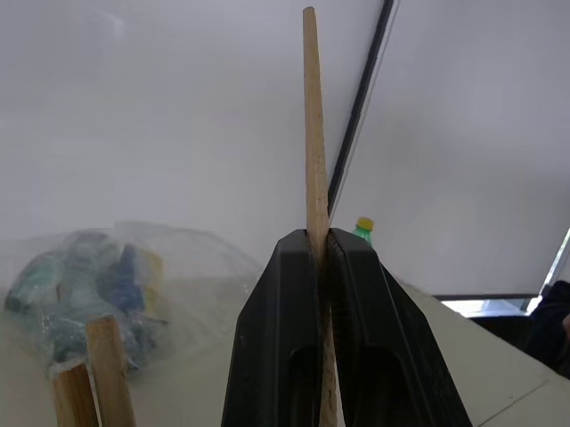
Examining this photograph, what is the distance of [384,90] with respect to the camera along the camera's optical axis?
82.4 centimetres

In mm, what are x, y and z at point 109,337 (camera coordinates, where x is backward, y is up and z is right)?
(-101, -36, -51)

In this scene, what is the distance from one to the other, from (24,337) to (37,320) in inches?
0.96

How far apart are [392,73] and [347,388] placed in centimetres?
86.7

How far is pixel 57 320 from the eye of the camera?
1.110ft

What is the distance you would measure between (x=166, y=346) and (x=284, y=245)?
1.183ft

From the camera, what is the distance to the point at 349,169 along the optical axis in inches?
34.07

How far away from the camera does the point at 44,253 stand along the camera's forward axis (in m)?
0.396

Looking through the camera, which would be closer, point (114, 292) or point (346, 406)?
point (346, 406)

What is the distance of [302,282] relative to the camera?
6.8cm

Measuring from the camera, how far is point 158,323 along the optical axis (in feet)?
1.294

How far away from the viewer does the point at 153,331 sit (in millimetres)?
382

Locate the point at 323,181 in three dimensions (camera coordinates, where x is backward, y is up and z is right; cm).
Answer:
(-9.6, 0.9, 1.1)

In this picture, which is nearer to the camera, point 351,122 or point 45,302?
point 45,302

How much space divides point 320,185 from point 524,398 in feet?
1.986

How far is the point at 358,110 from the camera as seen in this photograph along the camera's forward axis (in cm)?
80.7

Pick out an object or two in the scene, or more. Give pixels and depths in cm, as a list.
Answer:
- wooden chopsticks (313, 132): 10.0 cm

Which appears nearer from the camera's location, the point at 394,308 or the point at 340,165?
the point at 394,308
